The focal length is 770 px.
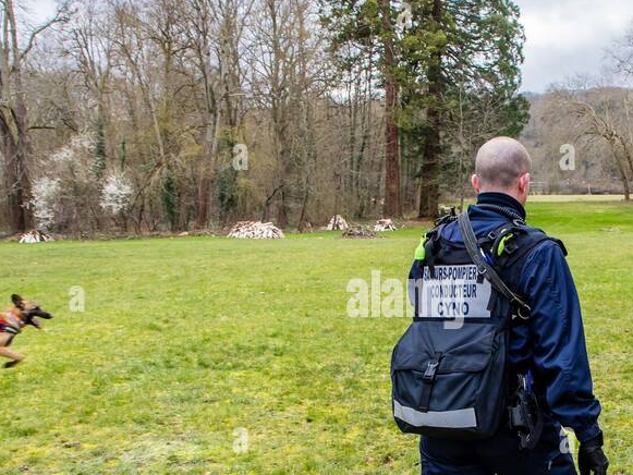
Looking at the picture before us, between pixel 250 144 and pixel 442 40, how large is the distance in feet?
36.6

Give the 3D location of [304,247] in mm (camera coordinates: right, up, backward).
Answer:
(-363, -434, -27802)

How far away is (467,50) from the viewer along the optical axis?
43637 millimetres

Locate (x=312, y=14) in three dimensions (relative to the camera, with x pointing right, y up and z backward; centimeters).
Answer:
(-3, 1095, -4072)

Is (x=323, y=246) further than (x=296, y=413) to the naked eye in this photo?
Yes

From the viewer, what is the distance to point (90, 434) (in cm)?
657

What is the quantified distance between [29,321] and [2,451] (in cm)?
318

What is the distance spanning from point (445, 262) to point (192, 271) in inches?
665

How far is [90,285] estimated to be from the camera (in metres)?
16.8

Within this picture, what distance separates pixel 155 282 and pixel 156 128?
2378cm

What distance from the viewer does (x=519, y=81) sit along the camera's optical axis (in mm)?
46364

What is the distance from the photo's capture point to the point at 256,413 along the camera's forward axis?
7.03 meters

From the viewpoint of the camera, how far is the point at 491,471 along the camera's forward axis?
8.94ft

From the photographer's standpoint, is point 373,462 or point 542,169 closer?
point 373,462

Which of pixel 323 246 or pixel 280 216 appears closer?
pixel 323 246

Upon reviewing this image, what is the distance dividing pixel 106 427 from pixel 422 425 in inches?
187

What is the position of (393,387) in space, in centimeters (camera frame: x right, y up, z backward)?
(28, -54, -269)

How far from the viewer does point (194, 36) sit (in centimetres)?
3997

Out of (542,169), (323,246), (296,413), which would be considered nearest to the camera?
(296,413)

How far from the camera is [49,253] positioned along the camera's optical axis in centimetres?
2725

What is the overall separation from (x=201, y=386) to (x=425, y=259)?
5.63 m

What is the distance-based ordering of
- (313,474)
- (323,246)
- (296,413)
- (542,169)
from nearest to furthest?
(313,474), (296,413), (323,246), (542,169)

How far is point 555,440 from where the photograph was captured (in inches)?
106
